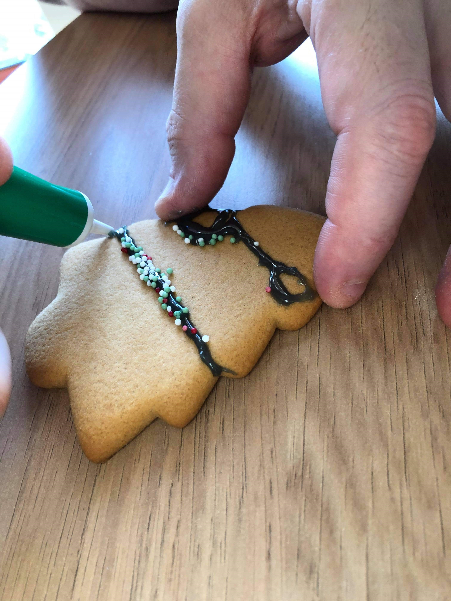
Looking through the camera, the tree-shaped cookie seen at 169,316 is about 0.15 m away.
